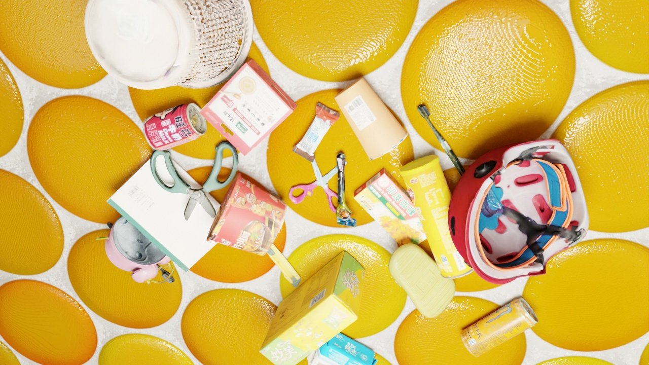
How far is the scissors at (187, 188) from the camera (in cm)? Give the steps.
Opposite edges: (150, 164), (238, 164)
Actual size across the view ≈ 16.6 cm
Size in the image = 238 - 150 = 88 px
Focal length ≈ 470 px
Distance = focal length * actual size / size in the image = 470 * 16.6 / 88 = 88.7 cm
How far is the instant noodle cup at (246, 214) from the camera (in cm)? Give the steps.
Opposite edges: (263, 189), (234, 248)
Actual size across the view ≈ 12.3 cm
Size in the image = sqrt((263 - 234)^2 + (248 - 189)^2) = 66 px
Distance = focal length * actual size / size in the image = 470 * 12.3 / 66 = 87.6 cm
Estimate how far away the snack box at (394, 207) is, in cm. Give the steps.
Opposite edges: (367, 181), (420, 242)
Actual size across the view ≈ 15.3 cm
Size in the image = sqrt((420 - 367)^2 + (242 - 181)^2) = 81 px
Distance = focal length * actual size / size in the image = 470 * 15.3 / 81 = 88.8 cm
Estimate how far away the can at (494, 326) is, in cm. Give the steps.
Opposite edges: (465, 348), (532, 308)
Actual size across the view ≈ 15.6 cm
Size in the image = sqrt((532 - 465)^2 + (348 - 308)^2) = 78 px
Distance = focal length * actual size / size in the image = 470 * 15.6 / 78 = 94.0 cm
